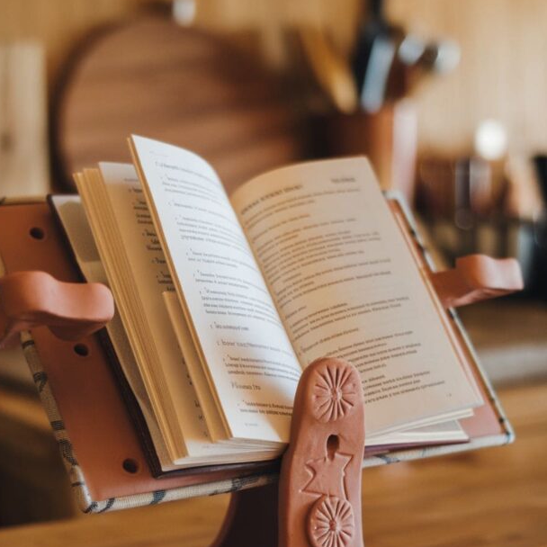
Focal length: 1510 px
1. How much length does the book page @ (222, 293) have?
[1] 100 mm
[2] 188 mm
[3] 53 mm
2
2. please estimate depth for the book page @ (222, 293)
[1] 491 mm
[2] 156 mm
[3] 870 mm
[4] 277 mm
3
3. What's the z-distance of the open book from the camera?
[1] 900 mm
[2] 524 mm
1
